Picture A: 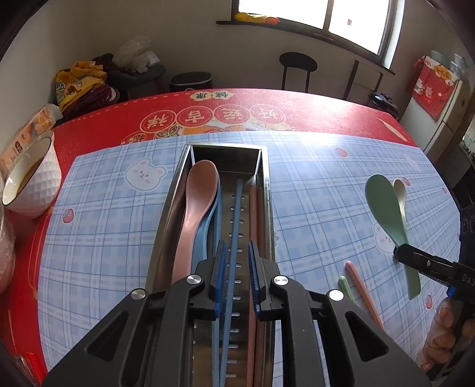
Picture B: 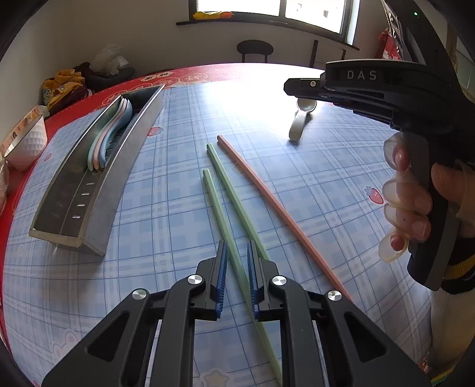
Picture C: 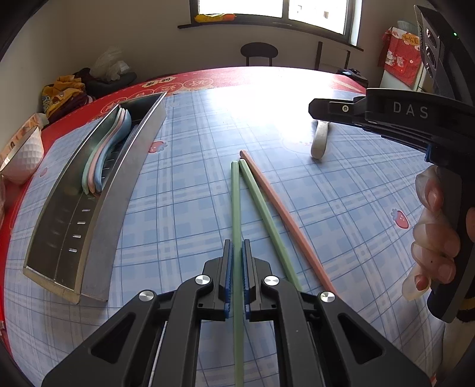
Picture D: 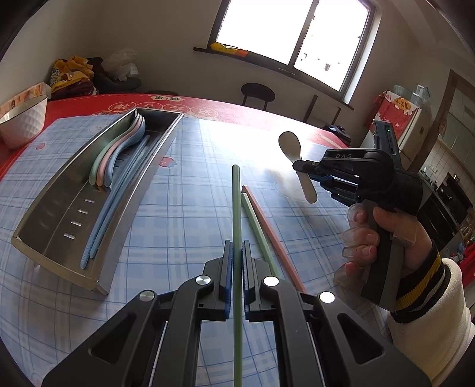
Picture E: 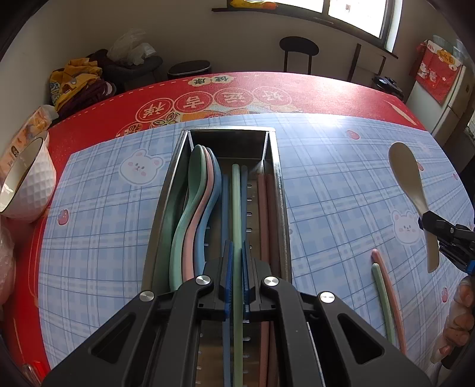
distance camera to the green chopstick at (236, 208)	143 mm
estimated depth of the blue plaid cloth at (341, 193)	184 mm
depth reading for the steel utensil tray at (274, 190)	139 mm
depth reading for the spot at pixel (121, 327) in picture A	49 mm
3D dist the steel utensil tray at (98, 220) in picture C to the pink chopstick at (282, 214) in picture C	140 mm
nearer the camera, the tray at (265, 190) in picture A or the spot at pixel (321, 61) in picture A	The tray at (265, 190) in picture A
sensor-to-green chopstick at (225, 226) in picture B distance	146 mm
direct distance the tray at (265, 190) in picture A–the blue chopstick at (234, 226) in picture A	49 mm
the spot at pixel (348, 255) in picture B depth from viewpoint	133 mm
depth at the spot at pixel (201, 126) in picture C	232 mm
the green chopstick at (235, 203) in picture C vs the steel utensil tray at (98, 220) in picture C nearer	The steel utensil tray
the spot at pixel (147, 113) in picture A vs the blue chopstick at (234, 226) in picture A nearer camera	The blue chopstick at (234, 226) in picture A
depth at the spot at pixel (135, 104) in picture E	295 mm
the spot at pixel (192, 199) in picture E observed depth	146 mm
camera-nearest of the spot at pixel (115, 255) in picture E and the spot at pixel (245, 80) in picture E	The spot at pixel (115, 255) in picture E
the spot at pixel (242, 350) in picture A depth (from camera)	117 mm
